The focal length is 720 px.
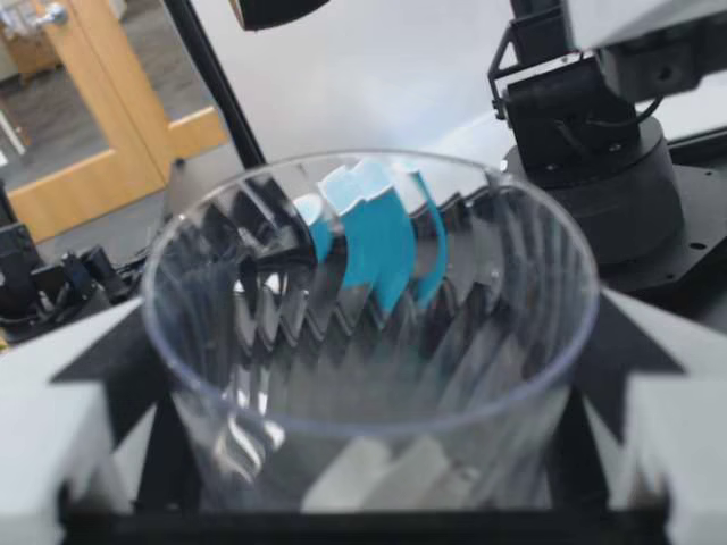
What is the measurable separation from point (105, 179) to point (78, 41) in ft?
2.138

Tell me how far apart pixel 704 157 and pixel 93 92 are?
10.459 feet

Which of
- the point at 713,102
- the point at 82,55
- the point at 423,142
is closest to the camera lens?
the point at 713,102

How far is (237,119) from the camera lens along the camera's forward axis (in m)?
0.717

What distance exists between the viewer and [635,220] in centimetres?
53.4

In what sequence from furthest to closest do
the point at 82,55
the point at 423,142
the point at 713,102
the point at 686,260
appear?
the point at 82,55 > the point at 423,142 > the point at 713,102 > the point at 686,260

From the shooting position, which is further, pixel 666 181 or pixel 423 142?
pixel 423 142

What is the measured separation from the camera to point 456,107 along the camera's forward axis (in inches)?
35.13

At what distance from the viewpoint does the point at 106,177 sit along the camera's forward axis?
353.0 cm

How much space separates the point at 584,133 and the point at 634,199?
6.1 cm

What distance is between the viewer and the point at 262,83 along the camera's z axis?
0.776 meters

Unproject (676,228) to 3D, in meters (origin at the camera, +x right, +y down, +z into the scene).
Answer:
(0.239, -0.041, 0.547)

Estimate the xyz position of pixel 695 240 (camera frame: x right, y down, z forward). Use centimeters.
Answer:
(24.6, -3.1, 53.0)

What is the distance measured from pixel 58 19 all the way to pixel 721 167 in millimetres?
3204

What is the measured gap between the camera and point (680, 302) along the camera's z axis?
506 millimetres

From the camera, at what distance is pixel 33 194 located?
348.6 centimetres

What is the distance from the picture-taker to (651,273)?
1.695 feet

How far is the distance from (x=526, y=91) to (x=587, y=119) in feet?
0.162

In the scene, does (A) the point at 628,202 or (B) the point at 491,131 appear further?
(B) the point at 491,131

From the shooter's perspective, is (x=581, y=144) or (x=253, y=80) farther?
(x=253, y=80)

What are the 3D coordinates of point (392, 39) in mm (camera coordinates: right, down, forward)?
(37, -275, 816)

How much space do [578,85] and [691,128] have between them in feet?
0.898

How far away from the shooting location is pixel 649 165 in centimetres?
52.3
